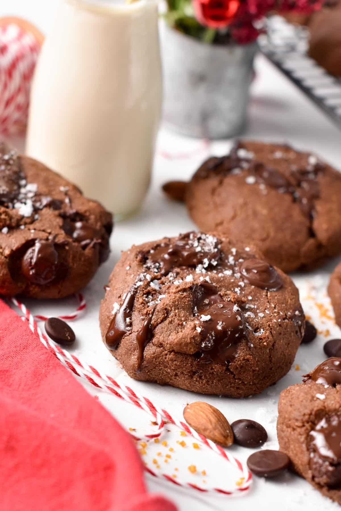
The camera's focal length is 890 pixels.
The whole almond seen at [208, 422] — how long is it?
1) 1.4 in
2) 0.8 in
3) 2.4 in
Answer: 2
How far should the jaws open to grab the cookie with sea salt flakes seen at [201, 316]?
1) 2.9 in
2) 12.1 in
3) 5.9 in
4) 24.8 in
Answer: 1
For a two-finger grasp, how wide is the dark chocolate chip seen at [40, 263]? (in inches)
Answer: 0.5 in
